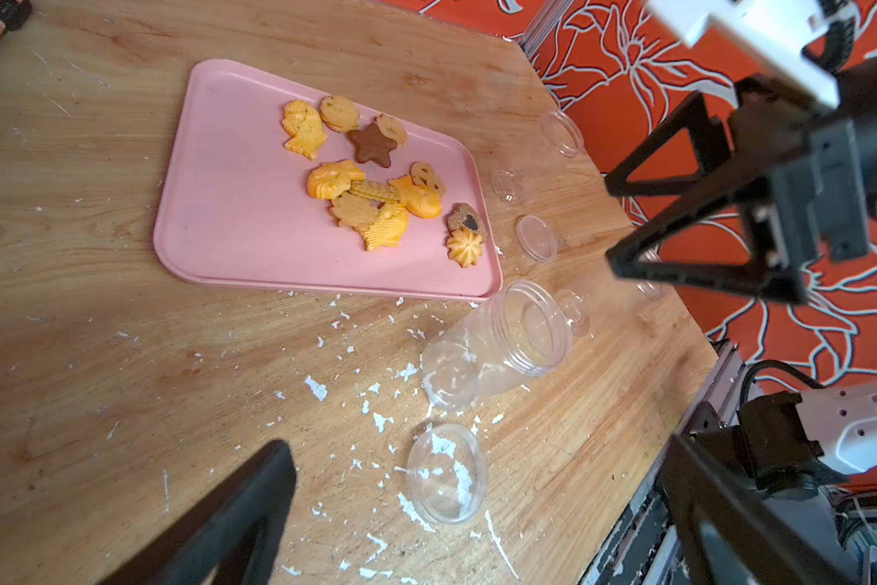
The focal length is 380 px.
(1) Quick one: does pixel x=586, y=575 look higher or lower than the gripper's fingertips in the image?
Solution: Lower
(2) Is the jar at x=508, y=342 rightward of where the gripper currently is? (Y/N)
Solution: Y
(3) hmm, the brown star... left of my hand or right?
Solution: Left
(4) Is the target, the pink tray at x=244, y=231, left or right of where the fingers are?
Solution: Left
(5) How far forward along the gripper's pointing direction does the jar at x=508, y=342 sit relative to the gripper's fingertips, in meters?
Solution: 0.137 metres
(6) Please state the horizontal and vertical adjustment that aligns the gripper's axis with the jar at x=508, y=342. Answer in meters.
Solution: Right 0.023 metres, down 0.083 metres
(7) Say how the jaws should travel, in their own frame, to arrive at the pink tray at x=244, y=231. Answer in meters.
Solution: Left 0.186 metres, down 0.042 metres, forward 0.215 metres
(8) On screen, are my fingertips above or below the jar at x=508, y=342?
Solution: Below
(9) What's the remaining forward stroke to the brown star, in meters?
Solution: 0.351 metres
